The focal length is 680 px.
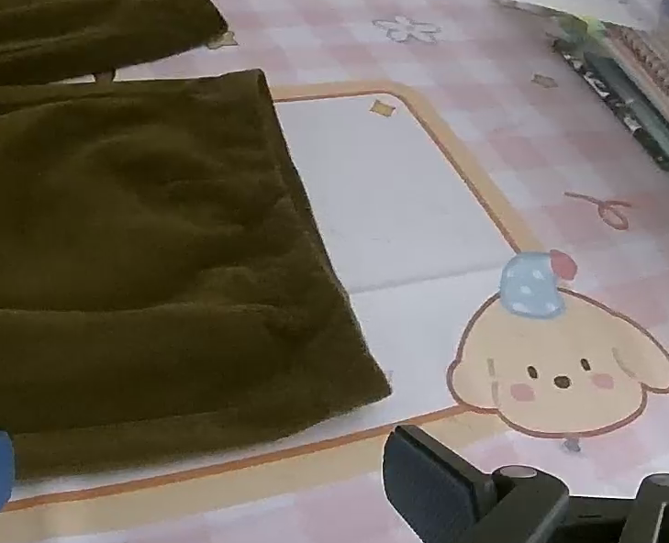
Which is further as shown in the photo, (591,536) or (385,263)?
(385,263)

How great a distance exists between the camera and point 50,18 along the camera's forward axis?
337mm

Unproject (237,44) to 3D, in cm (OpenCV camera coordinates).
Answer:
(-5.3, -13.3, 38.2)

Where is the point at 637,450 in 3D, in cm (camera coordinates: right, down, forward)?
(11.5, 6.4, 23.1)

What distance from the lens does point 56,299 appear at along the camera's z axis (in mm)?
226

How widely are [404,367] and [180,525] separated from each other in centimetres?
9.6

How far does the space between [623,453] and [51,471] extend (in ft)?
0.64

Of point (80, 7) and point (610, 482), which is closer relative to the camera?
point (610, 482)

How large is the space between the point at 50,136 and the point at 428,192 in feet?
0.56

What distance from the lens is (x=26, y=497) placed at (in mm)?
182

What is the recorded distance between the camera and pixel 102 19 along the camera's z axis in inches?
13.69

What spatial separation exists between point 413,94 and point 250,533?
25.7 cm

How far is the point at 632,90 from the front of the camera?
40.8 centimetres

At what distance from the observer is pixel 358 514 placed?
0.656 feet

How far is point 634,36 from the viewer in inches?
16.12

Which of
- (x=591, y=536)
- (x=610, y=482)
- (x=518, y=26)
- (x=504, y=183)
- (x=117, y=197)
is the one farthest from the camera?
(x=518, y=26)

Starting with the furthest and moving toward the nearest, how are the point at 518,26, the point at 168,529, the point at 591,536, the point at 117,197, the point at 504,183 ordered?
1. the point at 518,26
2. the point at 504,183
3. the point at 117,197
4. the point at 168,529
5. the point at 591,536

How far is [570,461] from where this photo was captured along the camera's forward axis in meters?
0.22

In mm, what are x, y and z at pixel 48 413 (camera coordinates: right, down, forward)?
(-88, 45, 197)

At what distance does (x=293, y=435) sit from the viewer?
0.21 m

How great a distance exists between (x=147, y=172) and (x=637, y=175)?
26.0 cm

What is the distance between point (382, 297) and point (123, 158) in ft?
0.41

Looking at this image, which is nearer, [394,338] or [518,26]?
[394,338]
